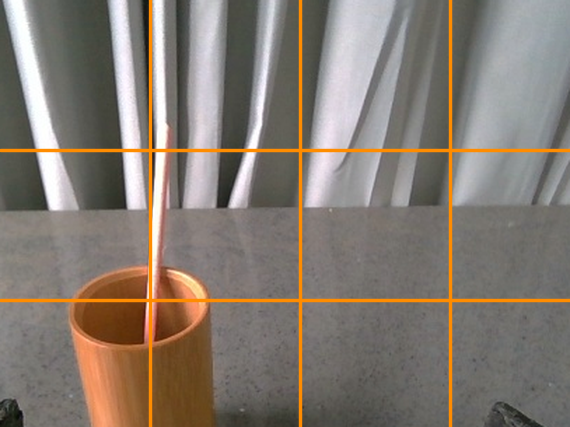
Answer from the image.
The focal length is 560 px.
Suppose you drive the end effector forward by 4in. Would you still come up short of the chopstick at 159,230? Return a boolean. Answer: true
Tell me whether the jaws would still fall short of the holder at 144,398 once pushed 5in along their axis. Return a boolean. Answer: true
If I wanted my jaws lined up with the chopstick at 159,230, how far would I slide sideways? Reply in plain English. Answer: To be in line with the chopstick at 159,230, the fingertips should slide 1.5in to the left.
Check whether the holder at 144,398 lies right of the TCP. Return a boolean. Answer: false
